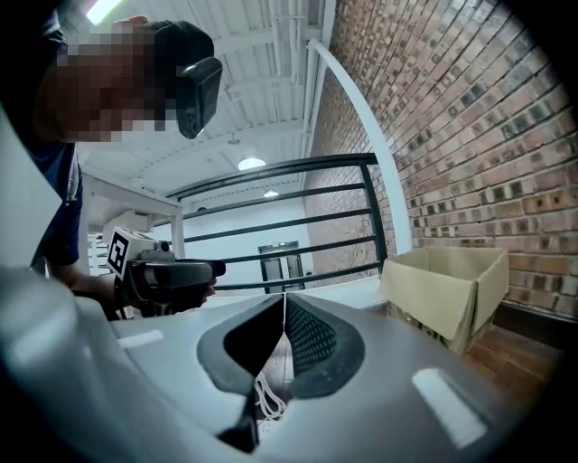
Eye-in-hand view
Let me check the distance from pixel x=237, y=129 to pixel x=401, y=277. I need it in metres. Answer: Somewhere around 3.43 m.
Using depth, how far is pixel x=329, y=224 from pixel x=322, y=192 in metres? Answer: Roughly 1.78 m in a straight line.
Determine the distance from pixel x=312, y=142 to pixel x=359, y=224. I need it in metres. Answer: Somewhere around 2.15 m.
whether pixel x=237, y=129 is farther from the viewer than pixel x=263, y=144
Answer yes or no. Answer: no
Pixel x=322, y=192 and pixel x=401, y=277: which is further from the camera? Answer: Pixel x=322, y=192, it's more distant.
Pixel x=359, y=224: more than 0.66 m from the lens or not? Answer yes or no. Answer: yes
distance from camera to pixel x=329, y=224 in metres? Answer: 2.51 m.
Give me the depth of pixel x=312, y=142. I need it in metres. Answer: Depth: 2.55 m.
